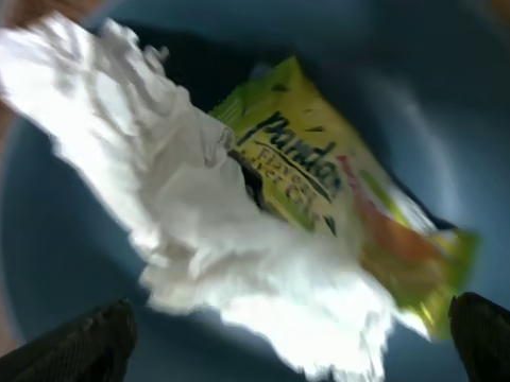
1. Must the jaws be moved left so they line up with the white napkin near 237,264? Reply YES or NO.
YES.
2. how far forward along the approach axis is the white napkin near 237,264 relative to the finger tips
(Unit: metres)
Roughly 0.021m.
